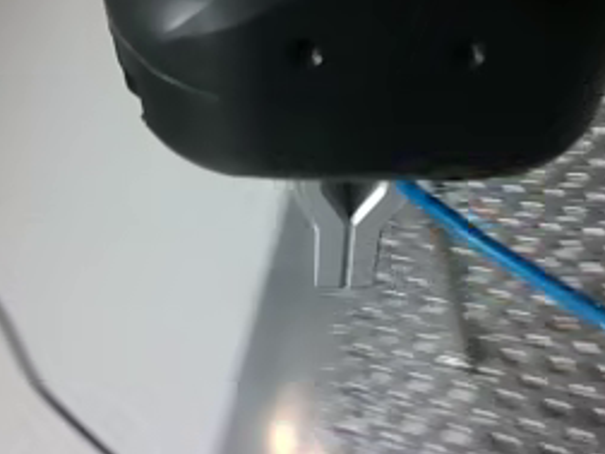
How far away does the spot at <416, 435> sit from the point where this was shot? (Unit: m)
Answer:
It's about 0.339 meters away.
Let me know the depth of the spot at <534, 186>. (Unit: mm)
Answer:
383 millimeters from the camera.
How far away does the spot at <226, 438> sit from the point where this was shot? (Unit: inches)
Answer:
It's about 14.2 inches away.
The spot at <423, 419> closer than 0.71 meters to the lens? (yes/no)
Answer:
yes
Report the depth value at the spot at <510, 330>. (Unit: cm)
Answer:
Close to 35.0 centimeters.
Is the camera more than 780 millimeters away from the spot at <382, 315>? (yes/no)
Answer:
no
